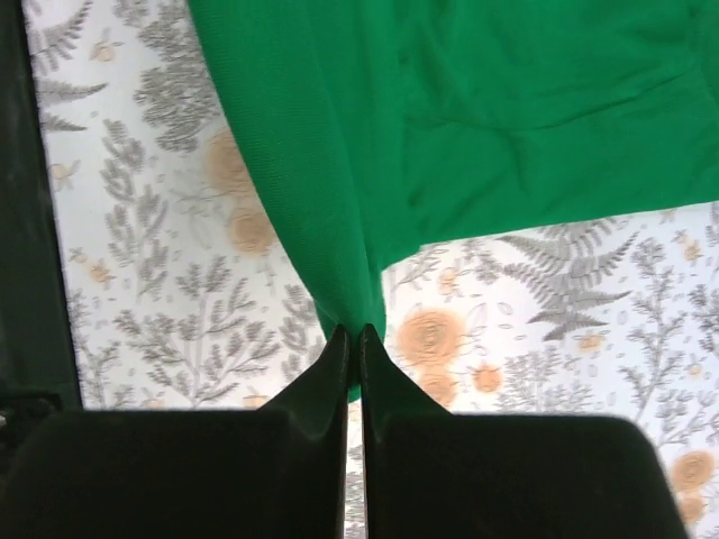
estimated depth of the shirt at pixel (506, 101): 267 mm
the surface at (132, 261) distance to camera: 274 mm
the surface at (691, 314) depth estimate: 327 mm
the surface at (191, 319) range from camera: 287 mm
the surface at (573, 377) or the surface at (464, 76) in front: the surface at (464, 76)
